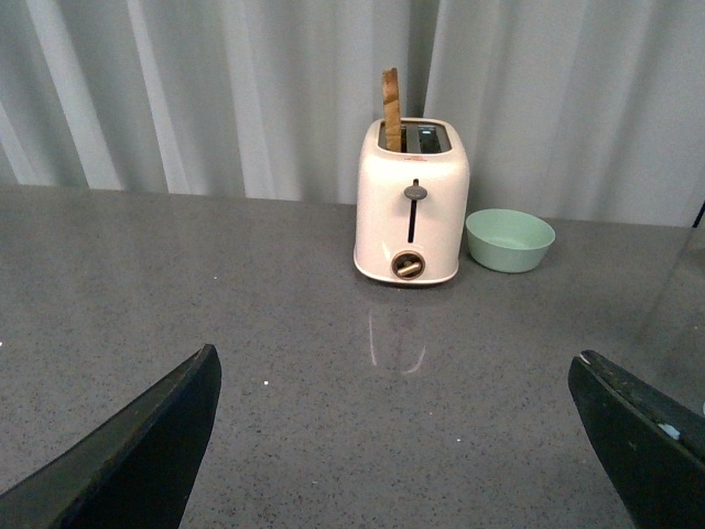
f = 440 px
- which way to nudge the arm for the toaster at (412,190), left or right
(A) right
(B) left
- A
- How far back from the lens is the toaster at (412,190)?
(A) 8.6in
(B) 18.3in
- B
